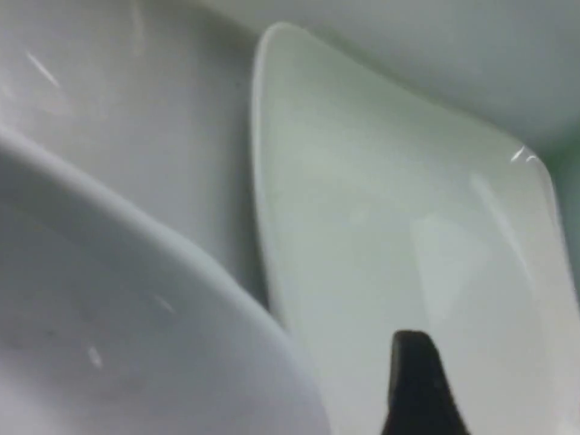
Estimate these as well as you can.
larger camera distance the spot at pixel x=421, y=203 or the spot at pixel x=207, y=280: the spot at pixel x=421, y=203
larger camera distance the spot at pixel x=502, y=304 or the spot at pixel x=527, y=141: the spot at pixel x=527, y=141
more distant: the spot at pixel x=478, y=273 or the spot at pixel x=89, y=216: the spot at pixel x=478, y=273
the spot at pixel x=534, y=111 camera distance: 15.9 inches
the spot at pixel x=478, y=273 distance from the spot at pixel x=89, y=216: 9.3 inches
